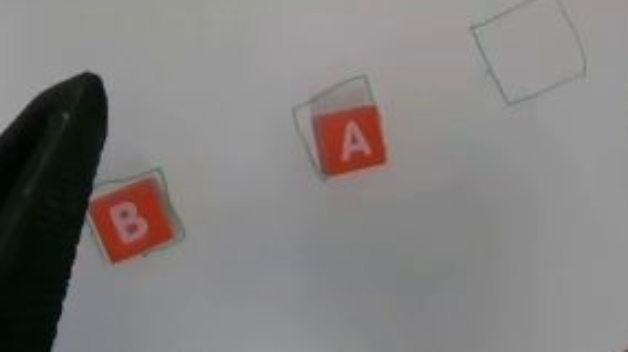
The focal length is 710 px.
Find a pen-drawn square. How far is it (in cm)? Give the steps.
Position in the image: (529, 40)
Opposite edges: (512, 10), (551, 89)
Apparent span = sqrt((551 - 512)^2 + (89 - 10)^2) = 88 px
Actual span ≈ 4.9 cm
Depth = focal length * actual span / apparent span = 710 * 4.9 / 88 = 39.5 cm
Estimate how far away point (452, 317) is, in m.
0.377
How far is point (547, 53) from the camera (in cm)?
39.3
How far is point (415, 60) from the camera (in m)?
0.371
